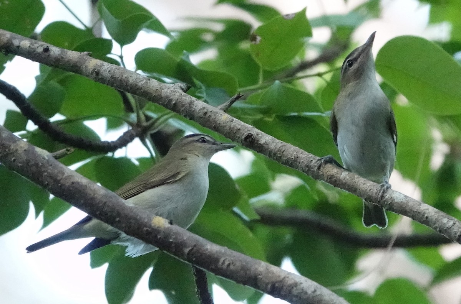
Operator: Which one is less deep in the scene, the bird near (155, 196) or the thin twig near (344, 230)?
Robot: The bird
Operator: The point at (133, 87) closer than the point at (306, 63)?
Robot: Yes
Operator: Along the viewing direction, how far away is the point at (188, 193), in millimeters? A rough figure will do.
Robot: About 426 millimetres
